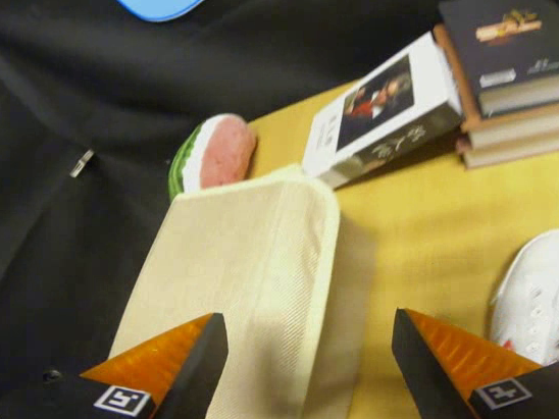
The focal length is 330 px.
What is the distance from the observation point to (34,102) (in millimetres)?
820

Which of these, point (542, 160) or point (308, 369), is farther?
point (542, 160)

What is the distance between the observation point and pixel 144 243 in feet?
3.603

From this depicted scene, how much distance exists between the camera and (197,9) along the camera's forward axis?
2.012 ft

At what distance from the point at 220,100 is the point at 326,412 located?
81.3cm

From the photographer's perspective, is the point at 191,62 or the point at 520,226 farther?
the point at 191,62

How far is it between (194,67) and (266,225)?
668 millimetres

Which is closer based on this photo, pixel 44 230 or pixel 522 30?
pixel 522 30

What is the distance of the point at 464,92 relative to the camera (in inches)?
12.77

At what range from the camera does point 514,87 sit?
24.5 centimetres

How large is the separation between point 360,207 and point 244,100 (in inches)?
20.58

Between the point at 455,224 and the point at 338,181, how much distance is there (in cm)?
18.4

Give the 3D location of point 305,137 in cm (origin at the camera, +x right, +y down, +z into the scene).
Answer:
(4.9, -16.2, 63.7)

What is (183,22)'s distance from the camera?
0.646 m

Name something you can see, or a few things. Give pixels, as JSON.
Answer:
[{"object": "beige storage box", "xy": [243, 292]}]

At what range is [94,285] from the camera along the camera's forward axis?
0.944m

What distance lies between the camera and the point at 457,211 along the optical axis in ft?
1.161

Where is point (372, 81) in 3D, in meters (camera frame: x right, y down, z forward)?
(0.141, -0.226, 0.465)
